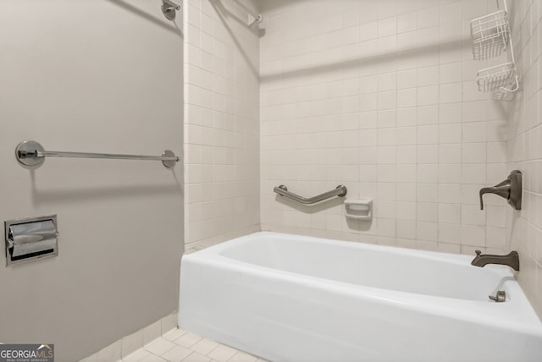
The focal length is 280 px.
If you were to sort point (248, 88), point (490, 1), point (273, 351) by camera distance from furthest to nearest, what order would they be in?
point (248, 88) → point (490, 1) → point (273, 351)

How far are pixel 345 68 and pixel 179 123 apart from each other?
3.89 feet

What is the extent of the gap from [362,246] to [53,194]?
63.0 inches

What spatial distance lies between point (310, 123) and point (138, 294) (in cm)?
155

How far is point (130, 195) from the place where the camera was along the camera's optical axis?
1385 millimetres

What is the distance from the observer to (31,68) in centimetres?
104

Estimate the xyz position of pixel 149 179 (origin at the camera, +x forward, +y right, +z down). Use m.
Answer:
(1.47, -0.63, -0.01)

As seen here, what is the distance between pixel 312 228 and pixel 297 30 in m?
1.51

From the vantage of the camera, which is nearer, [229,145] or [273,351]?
[273,351]

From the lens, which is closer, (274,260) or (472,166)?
(472,166)

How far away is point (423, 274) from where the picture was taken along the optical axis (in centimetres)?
157

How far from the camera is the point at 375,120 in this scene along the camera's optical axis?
1882 millimetres

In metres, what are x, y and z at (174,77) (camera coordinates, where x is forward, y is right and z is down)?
(1.60, -0.54, -0.58)

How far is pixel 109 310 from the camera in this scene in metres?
1.29

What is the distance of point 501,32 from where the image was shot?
135 cm

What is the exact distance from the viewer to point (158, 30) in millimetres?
1503

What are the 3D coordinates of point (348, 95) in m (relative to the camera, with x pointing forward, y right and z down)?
(1.97, 0.54, -0.59)

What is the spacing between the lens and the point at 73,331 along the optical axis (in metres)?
1.16

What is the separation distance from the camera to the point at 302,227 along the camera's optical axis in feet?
7.18

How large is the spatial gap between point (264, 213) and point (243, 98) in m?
0.93

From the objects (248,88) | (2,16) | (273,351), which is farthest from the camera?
(248,88)

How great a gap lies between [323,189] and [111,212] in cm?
137

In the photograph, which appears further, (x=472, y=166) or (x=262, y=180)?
(x=262, y=180)
